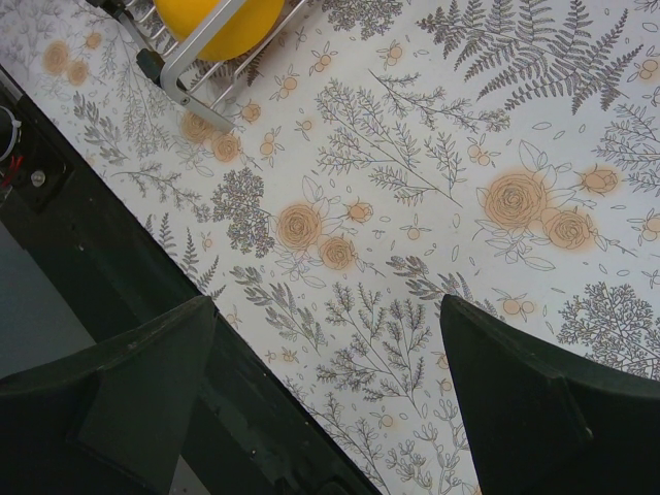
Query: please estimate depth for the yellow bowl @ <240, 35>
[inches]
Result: Somewhere near 11.7 in.
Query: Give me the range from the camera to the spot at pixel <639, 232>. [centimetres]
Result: It's roughly 27.0 cm from the lens.
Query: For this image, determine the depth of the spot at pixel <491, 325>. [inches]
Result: Looks like 4.3 in.
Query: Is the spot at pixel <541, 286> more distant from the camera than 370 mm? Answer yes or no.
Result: No
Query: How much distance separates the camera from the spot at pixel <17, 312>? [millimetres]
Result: Somewhere near 450 mm.
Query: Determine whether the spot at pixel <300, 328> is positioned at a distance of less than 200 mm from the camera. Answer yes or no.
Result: No
